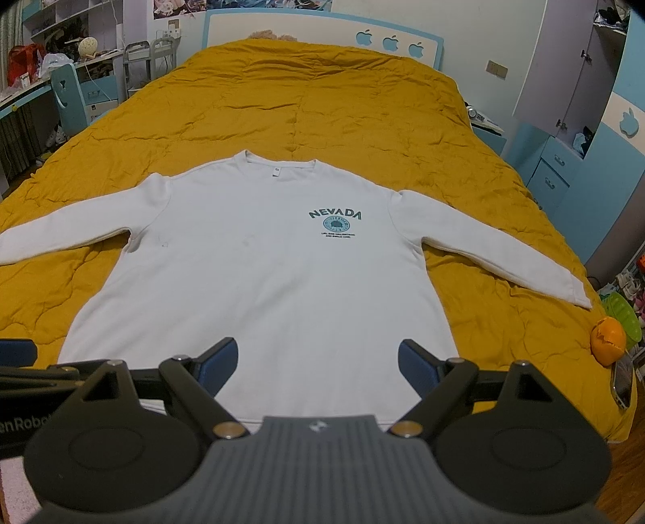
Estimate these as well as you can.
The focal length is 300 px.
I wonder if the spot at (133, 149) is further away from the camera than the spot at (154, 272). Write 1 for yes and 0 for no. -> 1
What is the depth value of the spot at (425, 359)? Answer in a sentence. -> The distance between the camera and the spot at (425, 359) comes out to 11 cm.
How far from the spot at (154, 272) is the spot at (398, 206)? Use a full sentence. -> The direct distance between the spot at (398, 206) and the spot at (154, 272) works out to 49 cm.
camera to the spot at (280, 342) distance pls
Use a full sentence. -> The range from the camera to the spot at (280, 342) is 37 cm.
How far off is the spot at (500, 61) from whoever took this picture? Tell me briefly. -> The depth at the spot at (500, 61) is 142 cm.
